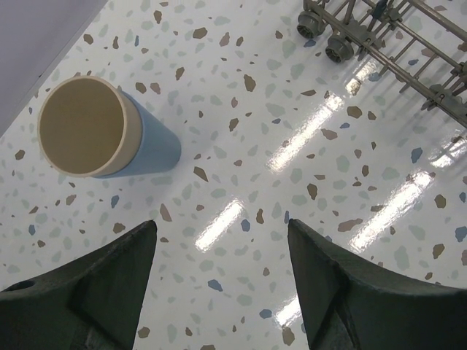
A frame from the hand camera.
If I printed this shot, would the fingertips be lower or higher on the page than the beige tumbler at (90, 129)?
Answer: lower
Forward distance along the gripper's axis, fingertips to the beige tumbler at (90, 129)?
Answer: about 5.9 inches
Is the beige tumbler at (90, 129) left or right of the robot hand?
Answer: left
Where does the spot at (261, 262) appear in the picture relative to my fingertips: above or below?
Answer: below
